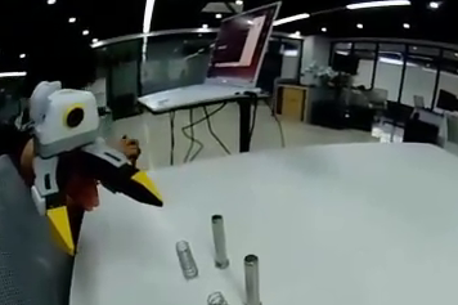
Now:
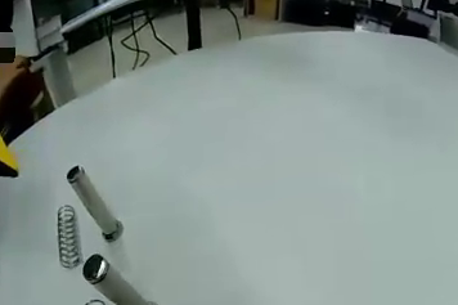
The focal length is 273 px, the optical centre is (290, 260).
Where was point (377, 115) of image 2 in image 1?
[387, 213]
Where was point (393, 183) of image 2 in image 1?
[394, 253]
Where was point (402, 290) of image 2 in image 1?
[399, 304]
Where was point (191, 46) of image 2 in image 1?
[242, 148]
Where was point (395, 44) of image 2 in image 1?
[405, 153]
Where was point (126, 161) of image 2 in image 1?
[223, 225]
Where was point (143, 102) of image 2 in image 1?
[223, 187]
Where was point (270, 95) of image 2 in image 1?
[316, 197]
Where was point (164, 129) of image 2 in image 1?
[246, 209]
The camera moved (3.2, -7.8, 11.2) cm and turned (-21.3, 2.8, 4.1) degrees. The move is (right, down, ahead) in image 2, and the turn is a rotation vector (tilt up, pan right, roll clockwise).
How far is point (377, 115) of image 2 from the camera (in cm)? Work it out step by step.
Same point in image 1: (387, 213)
Lens distortion: too large to triangulate
Depth by eye ≈ 25.7 cm
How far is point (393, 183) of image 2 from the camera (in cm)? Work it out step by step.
Same point in image 1: (394, 253)
Lens distortion: too large to triangulate
Depth by eye ≈ 19.7 cm
